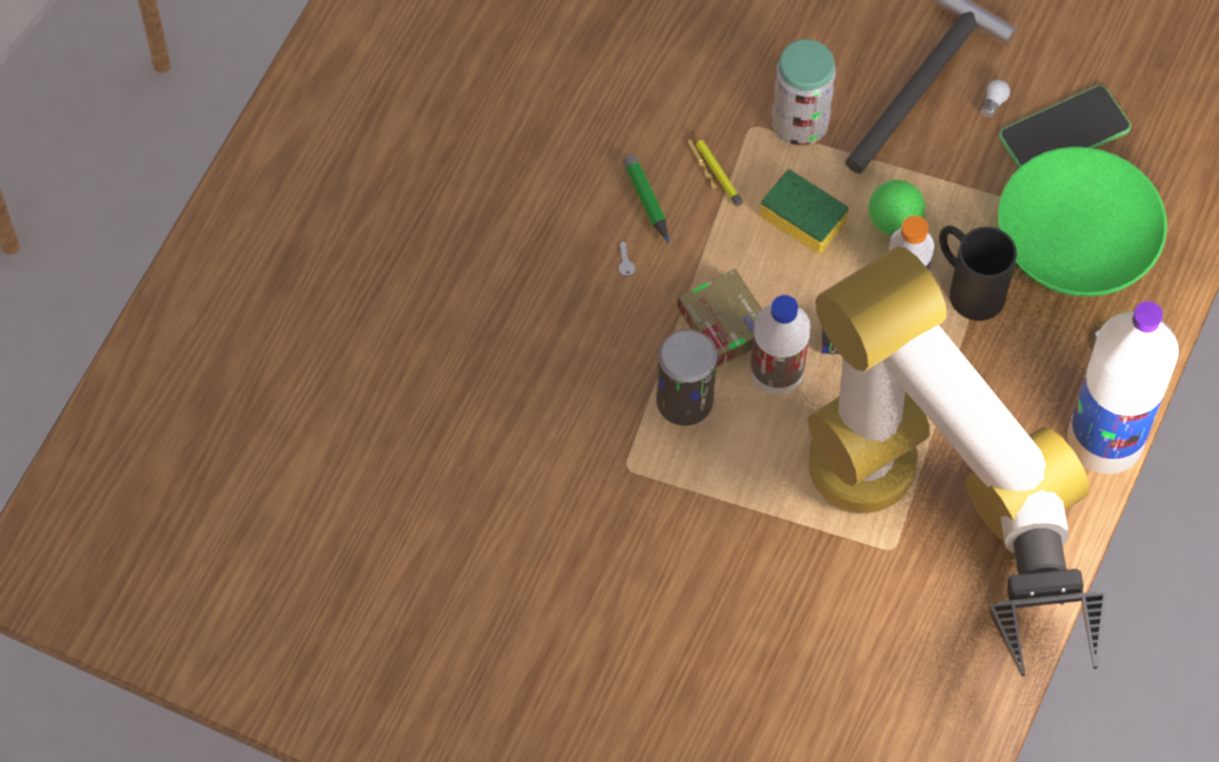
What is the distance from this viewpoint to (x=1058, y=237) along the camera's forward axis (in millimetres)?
3736

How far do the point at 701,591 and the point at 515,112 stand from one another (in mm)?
657

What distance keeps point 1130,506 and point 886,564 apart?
1108 mm

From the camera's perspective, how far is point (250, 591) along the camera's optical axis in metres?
3.54

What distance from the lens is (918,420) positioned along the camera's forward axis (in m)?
3.49

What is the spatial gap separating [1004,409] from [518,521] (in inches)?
22.22

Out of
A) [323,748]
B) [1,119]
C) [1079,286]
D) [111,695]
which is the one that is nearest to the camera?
[323,748]

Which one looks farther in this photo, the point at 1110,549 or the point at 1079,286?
the point at 1110,549

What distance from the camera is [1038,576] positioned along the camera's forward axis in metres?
3.44

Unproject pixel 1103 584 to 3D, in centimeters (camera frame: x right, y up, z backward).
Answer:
(70.4, -29.0, -451.7)

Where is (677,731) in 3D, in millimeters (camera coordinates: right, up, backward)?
(74, -383, -3467)

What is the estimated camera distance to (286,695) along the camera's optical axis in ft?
11.42

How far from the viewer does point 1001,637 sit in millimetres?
3517

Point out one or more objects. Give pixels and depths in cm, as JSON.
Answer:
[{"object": "mug", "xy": [979, 270], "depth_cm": 371.3}, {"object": "pencil", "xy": [717, 170], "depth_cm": 376.5}]

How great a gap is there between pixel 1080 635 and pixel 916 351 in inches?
51.19

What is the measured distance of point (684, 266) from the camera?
372.1 centimetres

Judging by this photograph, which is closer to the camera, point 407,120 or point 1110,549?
point 407,120

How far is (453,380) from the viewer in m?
3.65
